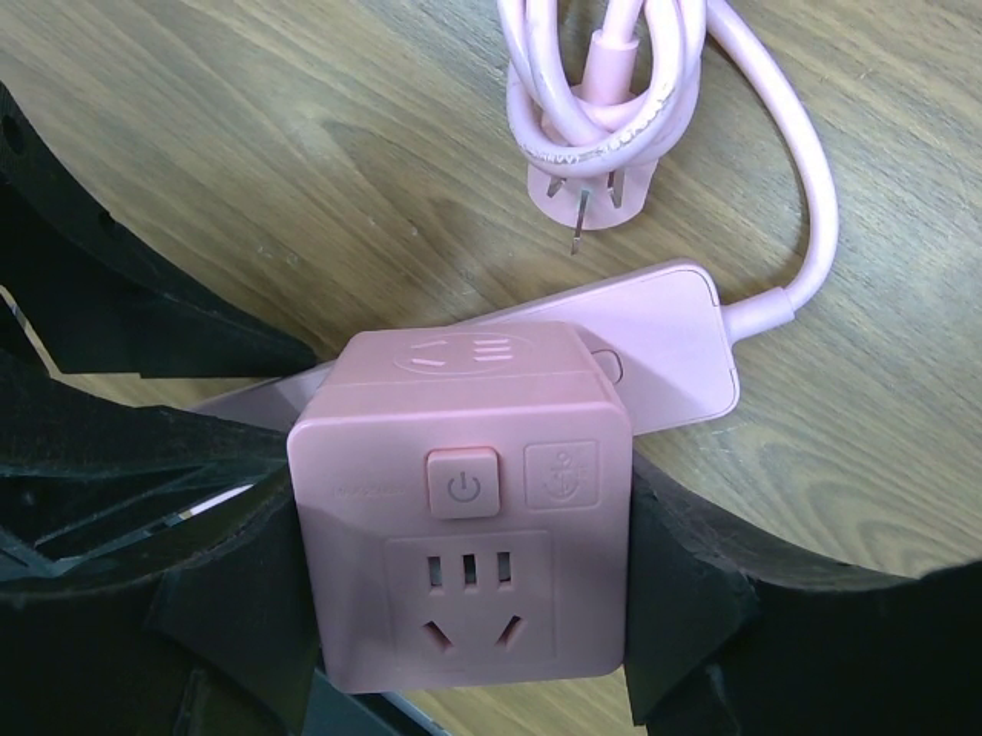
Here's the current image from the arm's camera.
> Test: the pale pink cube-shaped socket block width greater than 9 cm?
No
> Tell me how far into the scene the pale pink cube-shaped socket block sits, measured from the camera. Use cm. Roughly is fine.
I'd estimate 10 cm.
